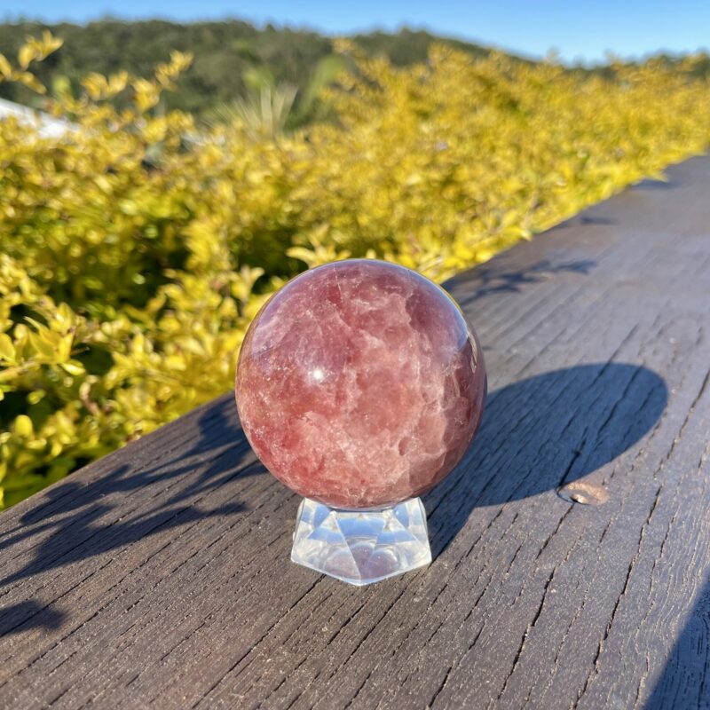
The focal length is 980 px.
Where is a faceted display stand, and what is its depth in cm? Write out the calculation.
Pixel: (362, 540)
Edges: (295, 540), (428, 540)
Size in pixels = 428 - 295 = 133 px
Real size ≈ 3.6 cm
Distance from the camera = focal length * real size / size in pixels = 980 * 3.6 / 133 = 26.5 cm
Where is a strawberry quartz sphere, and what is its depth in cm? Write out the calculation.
Pixel: (360, 383)
Edges: (270, 470), (451, 298)
Size in pixels = sqrt((451 - 270)^2 + (470 - 298)^2) = 250 px
Real size ≈ 6.2 cm
Distance from the camera = focal length * real size / size in pixels = 980 * 6.2 / 250 = 24.3 cm
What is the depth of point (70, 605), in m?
0.247
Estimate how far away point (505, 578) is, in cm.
26.0
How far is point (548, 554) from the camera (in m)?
0.269
